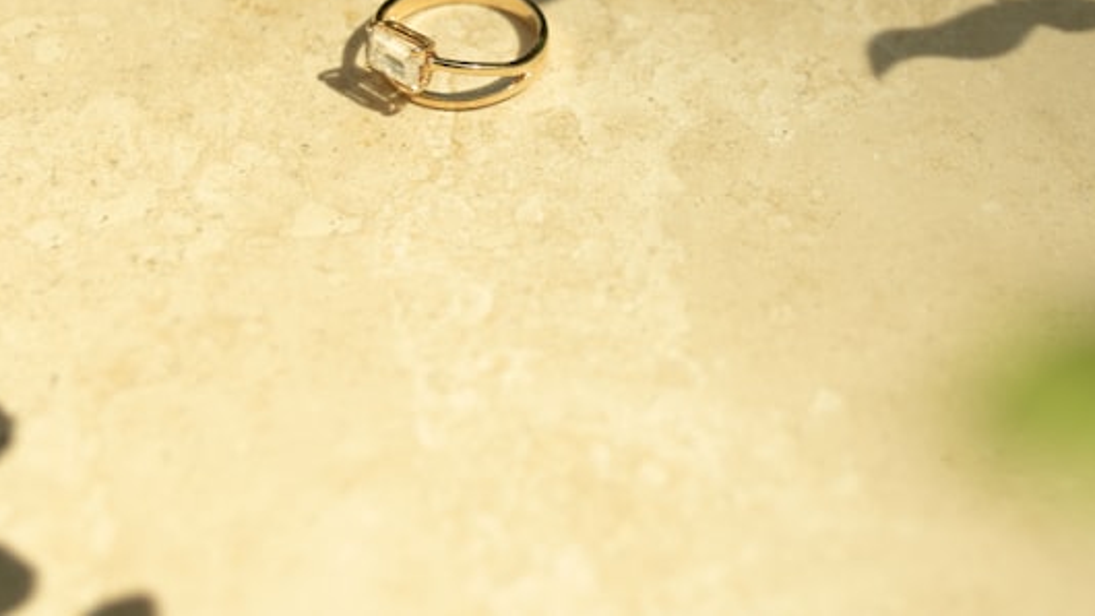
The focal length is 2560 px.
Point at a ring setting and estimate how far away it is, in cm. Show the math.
Position in the image: (430, 65)
Opposite edges: (358, 46), (544, 44)
Span in pixels = √((544 - 358)² + (46 - 44)²) = 186 px
True span ≈ 2.2 cm
Distance = focal length · true span / span in pixels = 2560 · 2.2 / 186 = 30.3 cm
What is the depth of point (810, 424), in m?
0.274
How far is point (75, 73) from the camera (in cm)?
30.3
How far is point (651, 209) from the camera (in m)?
0.292
